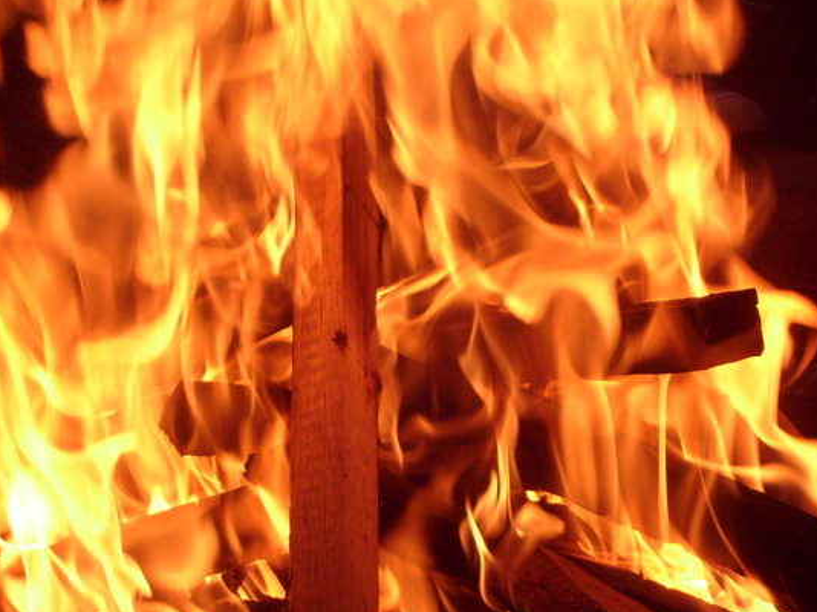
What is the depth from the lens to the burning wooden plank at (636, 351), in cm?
255.0
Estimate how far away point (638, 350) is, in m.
2.517
